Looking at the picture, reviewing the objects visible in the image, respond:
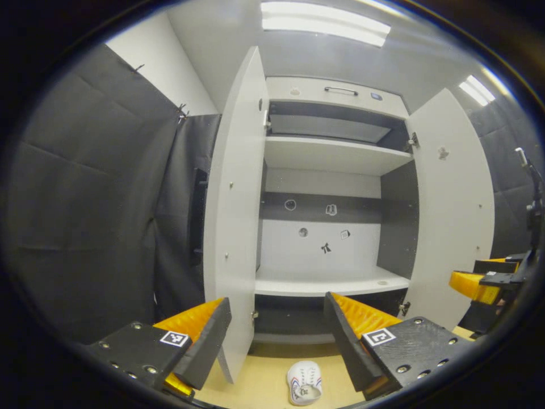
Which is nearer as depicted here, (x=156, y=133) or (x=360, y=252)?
(x=360, y=252)

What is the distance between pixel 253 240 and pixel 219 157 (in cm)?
25.0

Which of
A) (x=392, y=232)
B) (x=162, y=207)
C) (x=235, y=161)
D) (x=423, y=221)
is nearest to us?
(x=235, y=161)

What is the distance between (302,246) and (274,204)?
20.7 cm

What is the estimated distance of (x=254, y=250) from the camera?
1.327 feet

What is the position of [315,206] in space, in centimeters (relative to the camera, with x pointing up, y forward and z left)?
(-0.8, 66.0, -16.2)

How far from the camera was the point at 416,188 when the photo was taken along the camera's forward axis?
16.71 inches

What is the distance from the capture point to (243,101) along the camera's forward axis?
0.236 m

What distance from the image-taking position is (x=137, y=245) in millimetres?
694

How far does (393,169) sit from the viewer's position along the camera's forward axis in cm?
55.7

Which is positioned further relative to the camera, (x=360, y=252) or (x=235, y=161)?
(x=360, y=252)

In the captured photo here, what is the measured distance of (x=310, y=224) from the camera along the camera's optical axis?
65.7 centimetres

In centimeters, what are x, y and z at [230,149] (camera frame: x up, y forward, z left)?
(7.8, 21.1, 5.2)

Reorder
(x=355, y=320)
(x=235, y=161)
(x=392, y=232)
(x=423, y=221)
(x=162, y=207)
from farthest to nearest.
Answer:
(x=162, y=207), (x=392, y=232), (x=423, y=221), (x=235, y=161), (x=355, y=320)

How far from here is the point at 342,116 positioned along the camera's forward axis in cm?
53.6

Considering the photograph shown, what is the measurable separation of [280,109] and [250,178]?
0.389m

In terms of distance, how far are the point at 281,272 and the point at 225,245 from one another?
17.25 inches

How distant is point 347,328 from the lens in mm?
82

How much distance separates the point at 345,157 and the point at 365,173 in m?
0.183

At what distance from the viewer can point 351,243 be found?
644 millimetres

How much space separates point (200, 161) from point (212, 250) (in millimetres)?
906

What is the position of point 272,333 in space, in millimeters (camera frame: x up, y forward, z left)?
(-452, 428, -1)

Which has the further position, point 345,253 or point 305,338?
point 345,253
